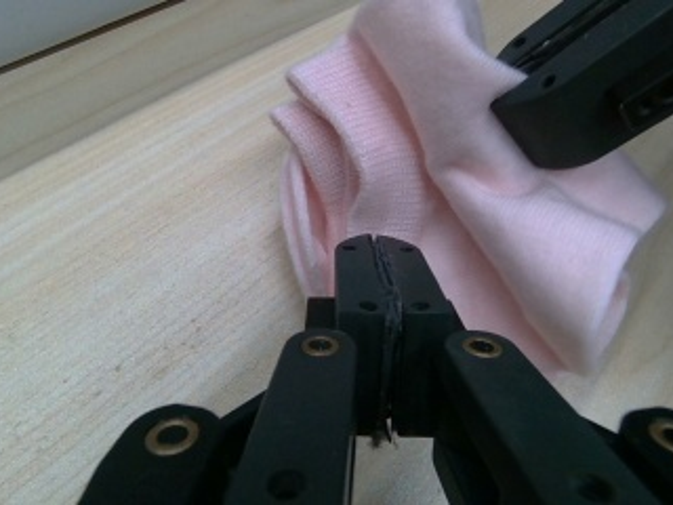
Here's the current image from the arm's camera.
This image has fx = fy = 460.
What distance separates the spot at (x=19, y=184) from the spot at (x=507, y=245) (meters)?
Answer:
0.131 metres
What distance separates the spot at (x=253, y=358) from the spot at (x=190, y=26) (meters)?
Answer:
0.133 metres
What distance separates the spot at (x=22, y=451) from the spot at (x=316, y=266) (meters)?
Answer:
0.075 metres
Which is farther out, the spot at (x=22, y=451) or the spot at (x=19, y=184)?
Answer:
the spot at (x=19, y=184)
What's the range from the camera to the spot at (x=190, y=26) (meters)?
Answer:
0.173 metres
Need to know the nearer one: the spot at (x=316, y=266) or the spot at (x=32, y=137).
Answer:
the spot at (x=316, y=266)
what is distance of the spot at (x=253, y=358) to the camera
(in meters)
Answer:
0.112 metres
